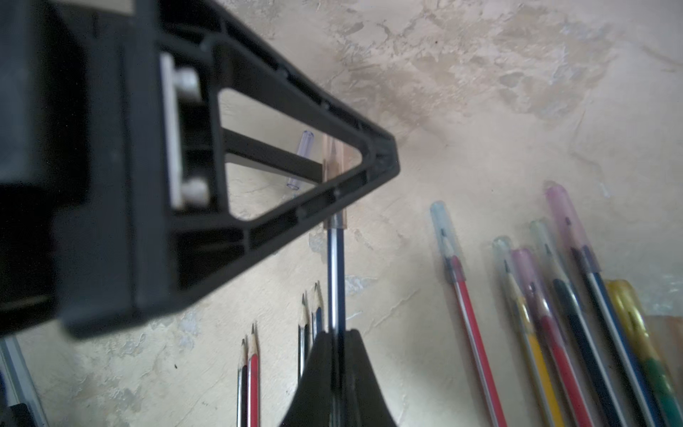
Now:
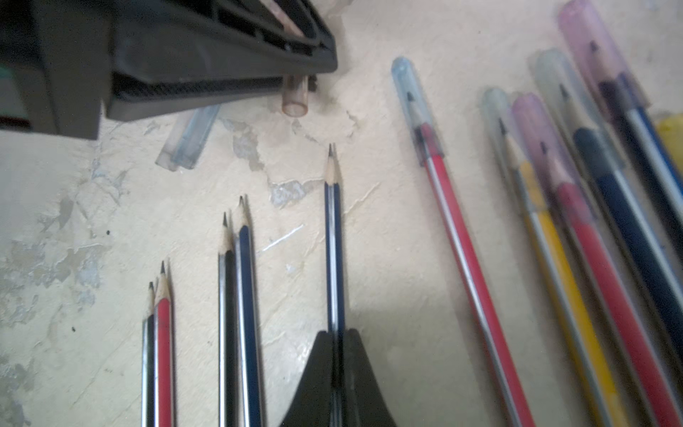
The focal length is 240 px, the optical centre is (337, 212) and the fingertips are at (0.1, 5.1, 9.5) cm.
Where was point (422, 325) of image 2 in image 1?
[447, 399]
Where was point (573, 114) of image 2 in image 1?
[553, 267]
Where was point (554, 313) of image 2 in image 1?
[537, 403]
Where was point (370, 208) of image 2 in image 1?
[411, 307]
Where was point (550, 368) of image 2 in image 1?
out of view
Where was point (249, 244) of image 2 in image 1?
[322, 321]
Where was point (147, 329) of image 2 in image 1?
[241, 377]
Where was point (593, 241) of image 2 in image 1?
[563, 359]
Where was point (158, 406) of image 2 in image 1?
out of view
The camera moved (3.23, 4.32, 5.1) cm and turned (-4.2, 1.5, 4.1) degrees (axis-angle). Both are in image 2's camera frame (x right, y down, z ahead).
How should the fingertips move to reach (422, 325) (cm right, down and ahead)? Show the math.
In image 1: (447, 399)
Lens distortion: small, but non-square pixels can throw off triangulation
Depth by eye ≈ 9.3 cm
Right of the camera ≈ 3.3 cm
Down from the camera ≈ 4.1 cm
Offset = (right, down, depth) − fingertips = (3.3, 4.1, 9.3) − (0.1, 5.1, 9.5) = (3.2, -1.0, -0.2) cm
Between the fingers? maybe
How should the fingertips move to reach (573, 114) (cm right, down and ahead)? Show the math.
In image 1: (553, 267)
Lens distortion: small, but non-square pixels can throw off triangulation
Depth by eye ≈ 8.7 cm
Right of the camera ≈ 8.6 cm
Down from the camera ≈ -3.3 cm
Offset = (right, down, depth) − fingertips = (8.6, -3.3, 8.7) − (0.1, 5.1, 9.5) = (8.5, -8.4, -0.8) cm
Between the fingers? no
